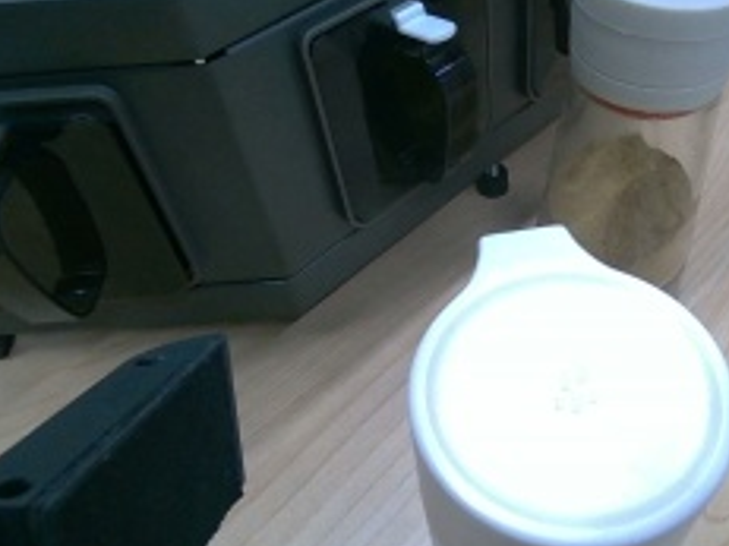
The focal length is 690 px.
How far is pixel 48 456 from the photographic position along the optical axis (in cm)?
6.9

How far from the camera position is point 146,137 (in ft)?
0.77

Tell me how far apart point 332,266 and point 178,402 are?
21.4 cm

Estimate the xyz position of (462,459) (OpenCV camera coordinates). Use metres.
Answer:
(0.021, 0.039, 0.141)

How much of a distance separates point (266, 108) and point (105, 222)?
0.07 m

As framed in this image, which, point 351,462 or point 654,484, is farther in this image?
point 351,462

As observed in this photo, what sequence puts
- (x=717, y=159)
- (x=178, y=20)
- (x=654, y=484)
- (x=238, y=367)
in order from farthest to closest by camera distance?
(x=717, y=159), (x=238, y=367), (x=178, y=20), (x=654, y=484)

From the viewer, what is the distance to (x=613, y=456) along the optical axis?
5.37 inches

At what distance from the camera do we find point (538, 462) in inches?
5.45

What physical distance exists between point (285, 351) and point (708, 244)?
0.22 m

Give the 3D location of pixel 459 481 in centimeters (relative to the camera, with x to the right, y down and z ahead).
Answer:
(2.0, 4.3, 13.8)

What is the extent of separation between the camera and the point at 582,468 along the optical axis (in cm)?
13.6

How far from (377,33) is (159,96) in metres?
0.08

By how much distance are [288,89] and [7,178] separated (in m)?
0.09

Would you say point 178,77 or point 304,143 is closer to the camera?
point 178,77

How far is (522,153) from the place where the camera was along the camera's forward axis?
398mm

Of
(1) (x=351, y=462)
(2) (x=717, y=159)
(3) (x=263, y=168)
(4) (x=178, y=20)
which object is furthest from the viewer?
(2) (x=717, y=159)

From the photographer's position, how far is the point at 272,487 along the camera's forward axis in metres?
0.28

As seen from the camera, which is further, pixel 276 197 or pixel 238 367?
pixel 238 367

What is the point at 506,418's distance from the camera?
0.478ft

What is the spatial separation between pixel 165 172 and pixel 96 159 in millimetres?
20

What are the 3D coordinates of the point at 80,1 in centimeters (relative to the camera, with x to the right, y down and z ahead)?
(-7.6, -7.4, 20.6)

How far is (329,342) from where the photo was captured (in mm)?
325
